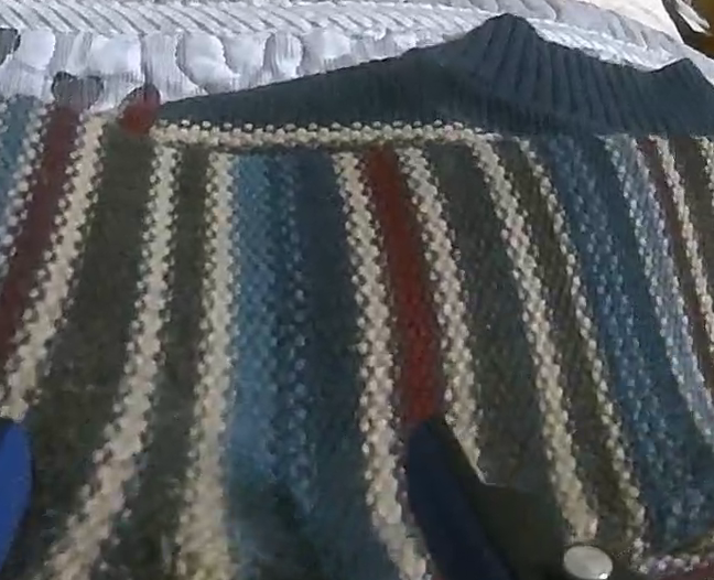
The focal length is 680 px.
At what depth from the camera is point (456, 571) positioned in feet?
0.30

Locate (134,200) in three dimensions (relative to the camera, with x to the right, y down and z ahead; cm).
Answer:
(-6.2, -2.5, 18.2)

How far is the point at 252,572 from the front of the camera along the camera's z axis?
108 millimetres

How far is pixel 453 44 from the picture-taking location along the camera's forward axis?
0.855 feet

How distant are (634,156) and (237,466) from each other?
0.19 m

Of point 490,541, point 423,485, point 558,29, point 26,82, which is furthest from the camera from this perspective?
point 558,29

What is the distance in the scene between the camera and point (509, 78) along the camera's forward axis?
0.26 m

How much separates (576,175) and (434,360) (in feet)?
0.31

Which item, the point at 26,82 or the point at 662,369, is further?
the point at 26,82

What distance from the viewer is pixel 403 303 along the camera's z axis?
0.599 ft

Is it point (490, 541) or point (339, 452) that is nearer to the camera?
point (490, 541)

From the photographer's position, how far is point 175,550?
10.6 centimetres

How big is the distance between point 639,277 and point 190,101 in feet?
0.55

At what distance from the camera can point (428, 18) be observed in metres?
0.29

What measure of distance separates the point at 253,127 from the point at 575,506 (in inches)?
6.27

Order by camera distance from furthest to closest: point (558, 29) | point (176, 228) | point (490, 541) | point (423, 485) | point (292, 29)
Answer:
point (558, 29), point (292, 29), point (176, 228), point (423, 485), point (490, 541)

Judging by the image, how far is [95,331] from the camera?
0.476ft

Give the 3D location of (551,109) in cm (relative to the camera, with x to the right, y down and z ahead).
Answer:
(8.0, -7.0, 25.8)

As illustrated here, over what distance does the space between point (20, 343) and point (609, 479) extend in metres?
0.15

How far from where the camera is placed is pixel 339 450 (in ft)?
0.50

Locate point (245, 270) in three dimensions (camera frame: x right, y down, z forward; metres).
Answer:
(-0.030, -0.005, 0.180)

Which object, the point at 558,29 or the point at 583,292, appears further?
the point at 558,29

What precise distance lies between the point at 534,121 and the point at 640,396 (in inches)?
4.60
